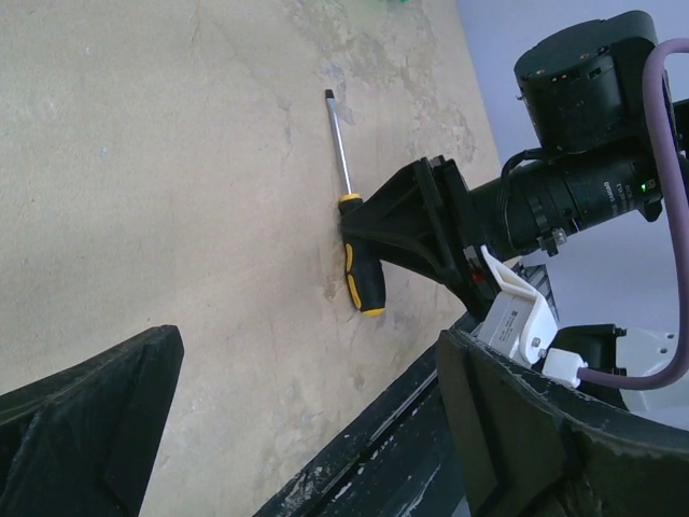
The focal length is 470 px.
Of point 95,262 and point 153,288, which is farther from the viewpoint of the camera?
point 153,288

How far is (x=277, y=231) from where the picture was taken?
345mm

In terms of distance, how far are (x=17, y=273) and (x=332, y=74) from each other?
31.0cm

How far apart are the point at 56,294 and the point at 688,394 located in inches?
18.49

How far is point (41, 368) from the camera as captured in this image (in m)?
0.215

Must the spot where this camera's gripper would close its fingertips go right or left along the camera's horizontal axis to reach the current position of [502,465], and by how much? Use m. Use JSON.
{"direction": "right", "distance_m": 0.044}

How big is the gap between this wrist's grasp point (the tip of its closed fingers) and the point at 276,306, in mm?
190

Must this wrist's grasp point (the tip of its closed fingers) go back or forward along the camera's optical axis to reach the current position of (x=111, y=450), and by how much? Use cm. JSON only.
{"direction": "back", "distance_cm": 4.9}

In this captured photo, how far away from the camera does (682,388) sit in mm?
390

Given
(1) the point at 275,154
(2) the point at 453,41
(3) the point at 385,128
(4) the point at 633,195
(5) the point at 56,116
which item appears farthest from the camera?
(2) the point at 453,41

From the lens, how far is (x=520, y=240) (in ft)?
0.999

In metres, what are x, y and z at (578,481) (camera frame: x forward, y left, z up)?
(0.068, -0.034, -0.032)

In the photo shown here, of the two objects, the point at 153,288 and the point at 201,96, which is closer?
the point at 153,288

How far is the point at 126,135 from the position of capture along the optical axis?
0.873 ft

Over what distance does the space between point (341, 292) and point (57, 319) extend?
21.7 cm

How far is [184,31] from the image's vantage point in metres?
0.309

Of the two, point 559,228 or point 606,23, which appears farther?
point 559,228

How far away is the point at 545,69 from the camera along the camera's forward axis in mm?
249

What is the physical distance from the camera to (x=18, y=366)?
0.208m

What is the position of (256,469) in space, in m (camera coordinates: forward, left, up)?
(0.300, 0.057, -0.137)

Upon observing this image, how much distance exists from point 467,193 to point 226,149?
0.168m

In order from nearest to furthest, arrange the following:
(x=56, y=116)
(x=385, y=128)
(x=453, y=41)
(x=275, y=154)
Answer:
(x=56, y=116)
(x=275, y=154)
(x=385, y=128)
(x=453, y=41)

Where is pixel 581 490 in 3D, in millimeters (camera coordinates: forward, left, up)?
(67, -34, -33)

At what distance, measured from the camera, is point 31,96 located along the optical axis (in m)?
0.230

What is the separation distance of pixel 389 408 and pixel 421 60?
408 mm

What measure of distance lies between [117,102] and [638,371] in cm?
46.3

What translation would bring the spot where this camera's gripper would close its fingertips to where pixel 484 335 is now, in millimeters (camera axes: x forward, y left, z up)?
(132, -95, -21)
